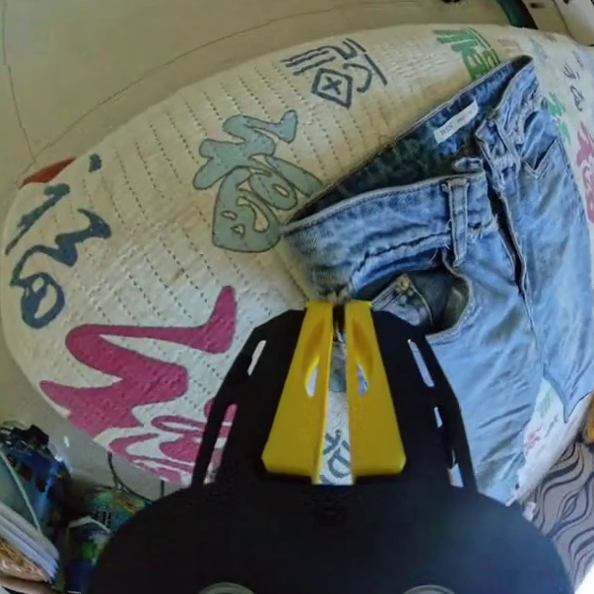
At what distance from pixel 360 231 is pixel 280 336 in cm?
8.8

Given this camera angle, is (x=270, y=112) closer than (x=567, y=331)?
Yes

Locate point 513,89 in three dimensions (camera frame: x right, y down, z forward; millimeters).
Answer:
(208, -212, 171)

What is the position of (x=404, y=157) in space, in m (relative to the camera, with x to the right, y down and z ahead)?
(0.070, -0.094, 0.162)

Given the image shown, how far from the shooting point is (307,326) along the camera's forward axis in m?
0.10

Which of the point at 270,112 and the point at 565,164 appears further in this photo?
the point at 565,164

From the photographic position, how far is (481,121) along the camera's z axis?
0.572ft

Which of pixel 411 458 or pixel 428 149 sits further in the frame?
pixel 428 149

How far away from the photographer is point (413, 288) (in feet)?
0.59

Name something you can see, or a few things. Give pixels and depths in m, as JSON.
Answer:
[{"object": "blue jeans", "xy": [501, 228], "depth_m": 0.204}, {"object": "bedspread", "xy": [155, 208], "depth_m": 0.135}]

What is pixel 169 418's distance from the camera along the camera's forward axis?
16.1 centimetres

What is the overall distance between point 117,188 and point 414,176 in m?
0.18

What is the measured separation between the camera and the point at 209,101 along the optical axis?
133mm

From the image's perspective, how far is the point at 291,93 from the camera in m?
0.14

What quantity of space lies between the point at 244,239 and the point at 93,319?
99mm

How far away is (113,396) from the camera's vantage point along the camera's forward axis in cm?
14.5

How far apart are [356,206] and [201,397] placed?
149 mm

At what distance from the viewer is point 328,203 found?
0.15 m
